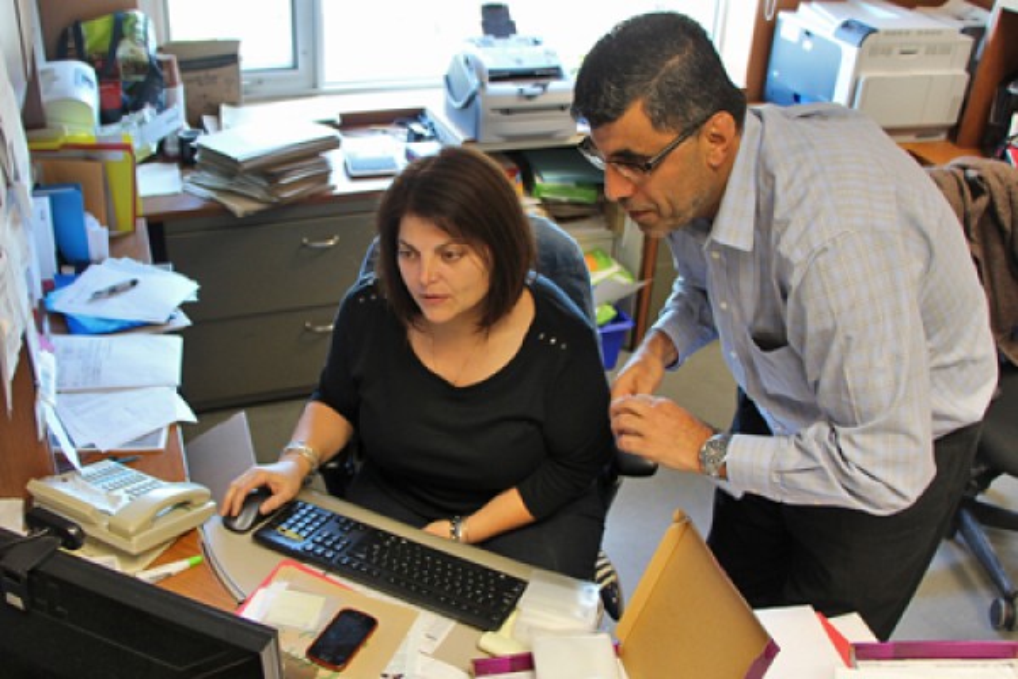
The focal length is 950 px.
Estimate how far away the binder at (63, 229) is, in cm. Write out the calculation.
Edges: (57, 185), (69, 264)
Physical size ≈ 18.5 cm
Apparent size = √((69 − 57)² + (264 − 185)²) = 80 px
Depth = focal length × physical size / apparent size = 950 × 18.5 / 80 = 219.7 cm
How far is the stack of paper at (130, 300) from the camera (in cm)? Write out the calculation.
Edges: (44, 301), (199, 287)
Physical size ≈ 33.8 cm
Apparent size = √((199 − 44)² + (301 − 287)²) = 156 px
Depth = focal length × physical size / apparent size = 950 × 33.8 / 156 = 205.8 cm
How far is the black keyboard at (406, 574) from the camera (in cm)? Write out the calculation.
Edges: (267, 521), (513, 610)
Physical size ≈ 37.6 cm
Apparent size = √((513 − 267)² + (610 − 521)²) = 262 px
Depth = focal length × physical size / apparent size = 950 × 37.6 / 262 = 136.3 cm
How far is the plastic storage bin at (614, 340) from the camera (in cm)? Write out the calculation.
Edges: (629, 315), (605, 369)
Physical size ≈ 20.6 cm
Apparent size = √((629 − 605)² + (369 − 315)²) = 59 px
Depth = focal length × physical size / apparent size = 950 × 20.6 / 59 = 331.7 cm
